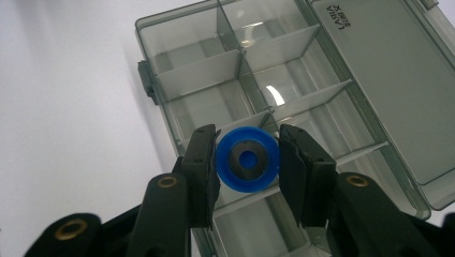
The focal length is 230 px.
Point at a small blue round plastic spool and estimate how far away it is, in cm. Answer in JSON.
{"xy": [245, 133], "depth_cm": 9.2}
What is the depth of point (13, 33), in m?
0.206
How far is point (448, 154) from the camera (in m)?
0.184
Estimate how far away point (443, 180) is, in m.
0.167
